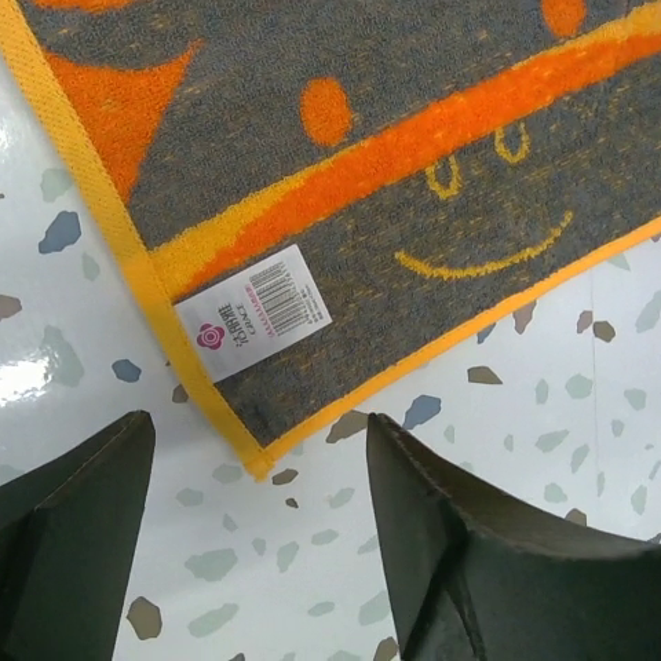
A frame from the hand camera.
What depth does the camera see the white label @ (265, 309) at (m)?
0.185
teleop check: sideways distance from claw to the white label @ (265, 309) (m)? Count left as positive.
-0.001
